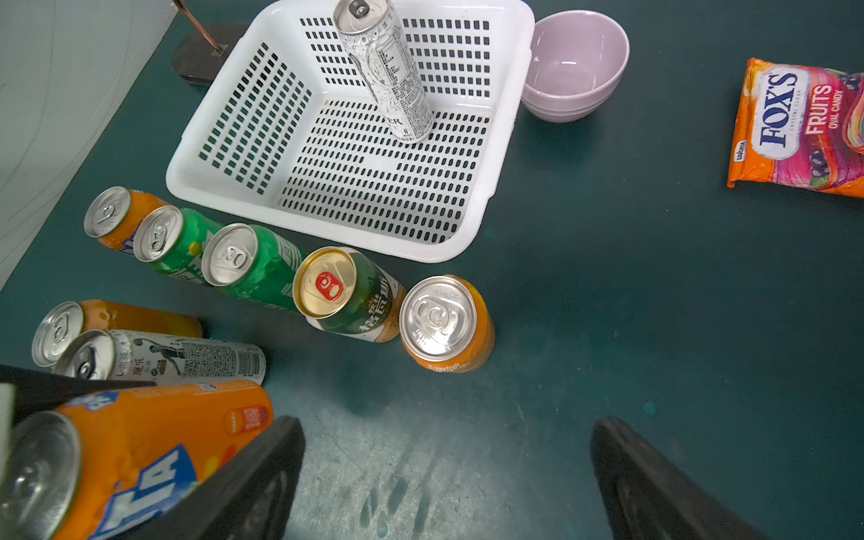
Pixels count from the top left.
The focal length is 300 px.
**Looking at the image, does the green can located at (250, 261) sit to the right of the end effector? Answer yes or no.**
No.

**What two moves in the plane normal to the approach direction would put the TCP in line with the silver can located at (367, 19) in mm?**
Left by 68 mm, up by 149 mm.

**Camera-to-silver can located at (367, 19) range in mm?**
269 mm.

**Forward distance along the gripper's pointing direction, fingertips to the orange can located at (445, 321) in mm?**
107 mm.

**How far forward, along the gripper's axis, is the green can located at (250, 261) from the tips of the jaws in mm?**
170 mm.

